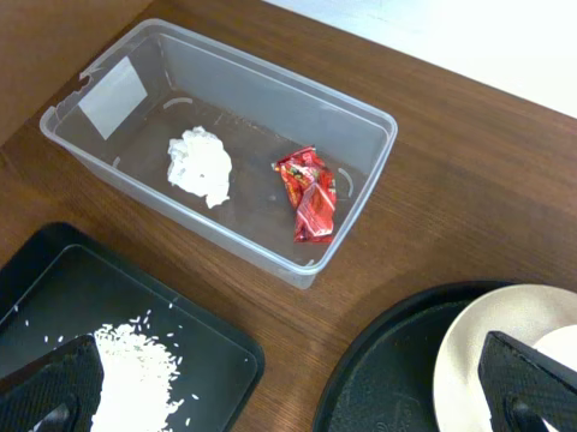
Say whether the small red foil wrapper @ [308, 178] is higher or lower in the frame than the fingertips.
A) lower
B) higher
B)
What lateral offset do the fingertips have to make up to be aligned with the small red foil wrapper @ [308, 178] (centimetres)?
Right by 1.4 cm.
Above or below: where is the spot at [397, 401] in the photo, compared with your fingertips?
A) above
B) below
B)
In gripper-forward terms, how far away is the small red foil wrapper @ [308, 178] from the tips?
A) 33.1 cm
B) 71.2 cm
A)
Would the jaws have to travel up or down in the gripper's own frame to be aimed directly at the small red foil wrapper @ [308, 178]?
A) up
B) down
B)
